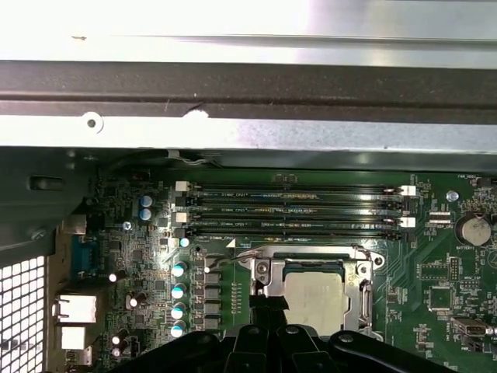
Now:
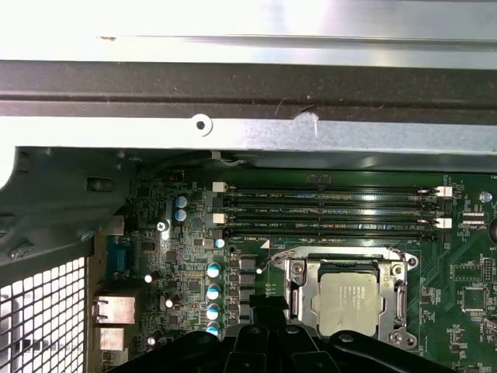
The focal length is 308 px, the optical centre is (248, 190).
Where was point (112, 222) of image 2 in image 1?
[75, 221]
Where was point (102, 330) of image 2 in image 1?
[63, 329]
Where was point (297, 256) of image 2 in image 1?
[262, 256]
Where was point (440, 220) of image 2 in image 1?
[404, 219]
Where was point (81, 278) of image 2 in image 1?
[41, 277]
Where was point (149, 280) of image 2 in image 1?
[113, 279]
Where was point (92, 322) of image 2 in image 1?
[53, 321]
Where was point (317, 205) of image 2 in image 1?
[282, 204]
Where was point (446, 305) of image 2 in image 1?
[412, 305]
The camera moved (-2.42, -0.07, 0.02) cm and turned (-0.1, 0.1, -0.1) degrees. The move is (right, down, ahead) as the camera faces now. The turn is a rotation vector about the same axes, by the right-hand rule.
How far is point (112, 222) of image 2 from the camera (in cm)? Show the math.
In image 1: (75, 221)
Lens distortion: small
Corrected for the turn = (75, 221) rotated by (0.1, -0.1, 0.1) degrees = (74, 220)
Parallax in x = 74 − 112 = -38 px
Pixels from centre = 74 − 248 = -174 px
Depth = (focal length × move right − pixels from centre × move ahead) ÷ parallax = (308 × (-2.42) − (-174) × 0.02) ÷ (-38) = (-745.36 − (-3.48)) ÷ (-38) = -741.88 ÷ (-38) = 19.5 cm
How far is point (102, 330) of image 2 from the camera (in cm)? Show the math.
In image 1: (63, 329)
Lens distortion: small
Corrected for the turn = (63, 329) rotated by (0.1, -0.1, 0.1) degrees = (62, 328)
Parallax in x = 62 − 102 = -40 px
Pixels from centre = 62 − 248 = -186 px
Depth = (focal length × move right − pixels from centre × move ahead) ÷ parallax = (308 × (-2.42) − (-186) × 0.02) ÷ (-40) = (-745.36 − (-3.72)) ÷ (-40) = -741.64 ÷ (-40) = 18.5 cm
